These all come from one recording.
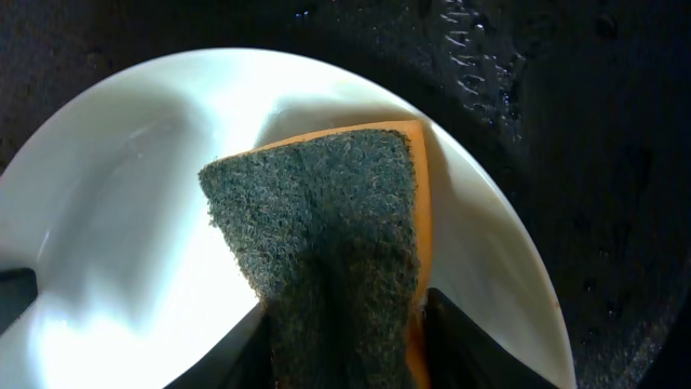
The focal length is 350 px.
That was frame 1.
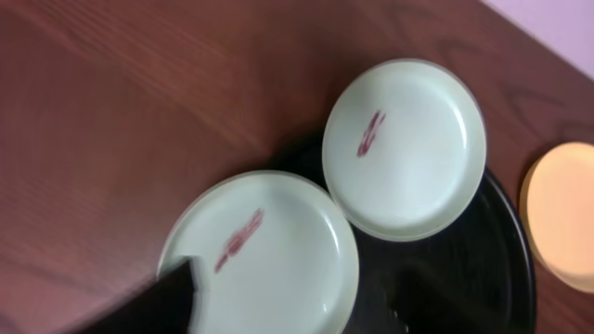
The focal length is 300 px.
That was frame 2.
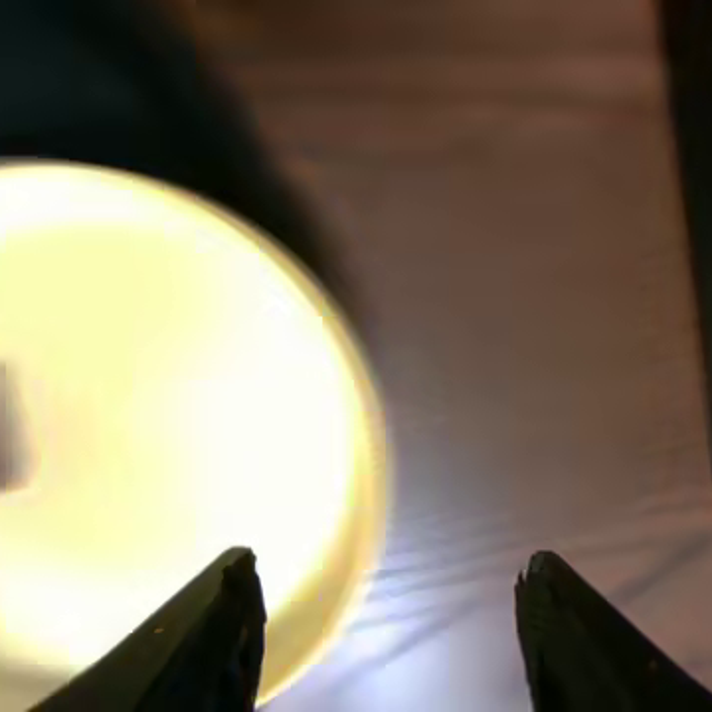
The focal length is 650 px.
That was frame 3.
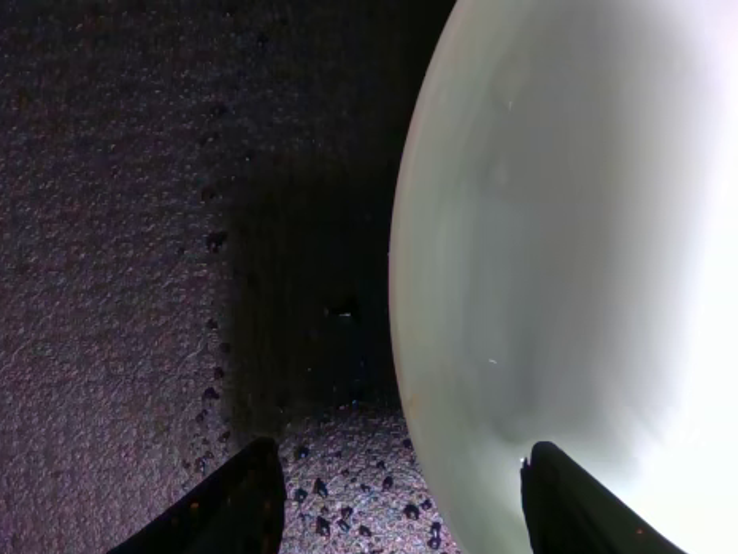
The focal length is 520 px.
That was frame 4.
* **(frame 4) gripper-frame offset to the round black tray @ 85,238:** left: 2.4in, up: 1.5in and forward: 0.9in
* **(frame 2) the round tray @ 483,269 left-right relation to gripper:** right
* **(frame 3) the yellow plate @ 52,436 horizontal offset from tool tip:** left: 4.3in
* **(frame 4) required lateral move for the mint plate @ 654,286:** right
